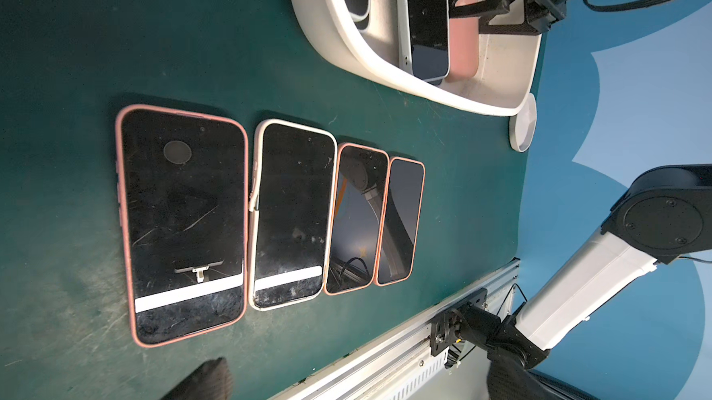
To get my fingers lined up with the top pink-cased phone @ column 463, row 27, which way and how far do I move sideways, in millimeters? 138 right
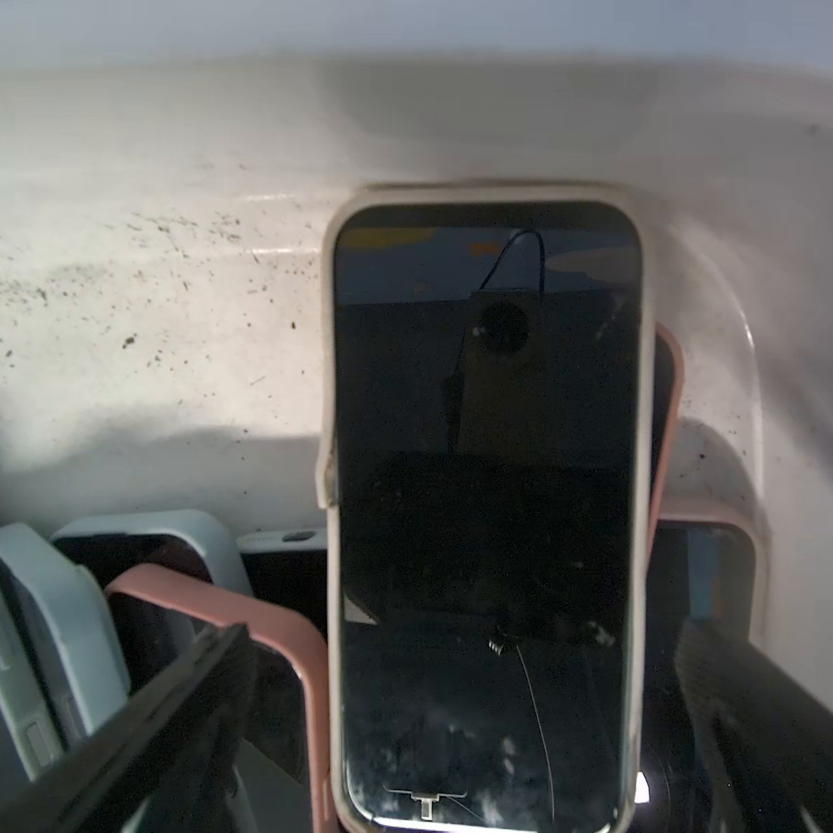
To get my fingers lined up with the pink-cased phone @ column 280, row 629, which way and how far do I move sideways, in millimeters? 53 left
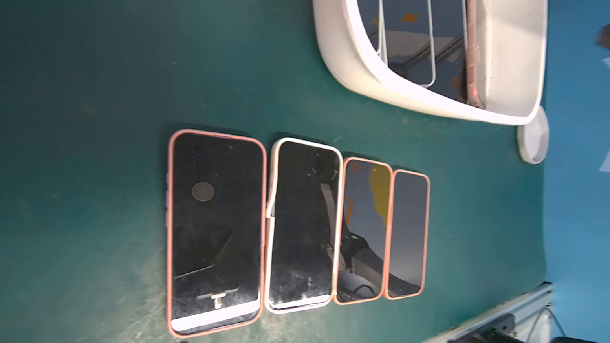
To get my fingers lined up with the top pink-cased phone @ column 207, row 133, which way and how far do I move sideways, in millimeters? 88 left
